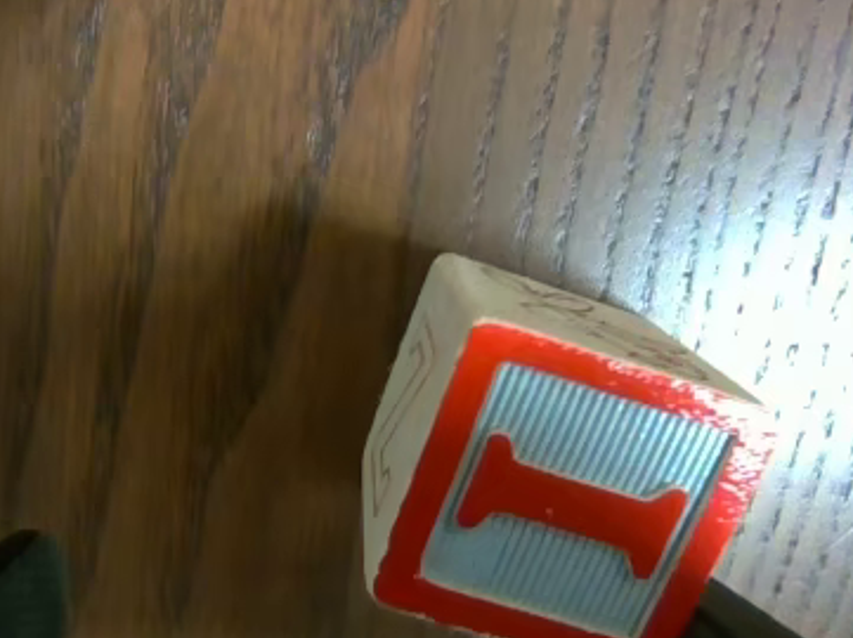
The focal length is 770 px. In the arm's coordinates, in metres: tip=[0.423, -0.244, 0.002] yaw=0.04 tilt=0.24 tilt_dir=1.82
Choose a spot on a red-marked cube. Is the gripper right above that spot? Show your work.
Red-marked cube: pixel (565, 457)
Going straight down, the gripper lands at: (323, 539)
Gap right in the image ≈ 0.023 m
Gap up in the image ≈ 0.025 m
Image right, in the arm's axes = (cos(yaw), sin(yaw)) = (cos(0.04), sin(0.04)) = (0.999, 0.040)
Image up, in the arm's axes = (-sin(yaw), cos(yaw)) = (-0.040, 0.999)
Move = gap right × image right + gap up × image up = 0.023 × (0.999, 0.040) + 0.025 × (-0.040, 0.999) = (0.022, 0.026) m
Goal = tip + move = (0.423, -0.244) + (0.022, 0.026) = (0.445, -0.218) m
Length of the move = √(0.022² + 0.026²) = 0.034 m
Lined up (within 0.02 m)? 0.034 ≥ 0.02, so no
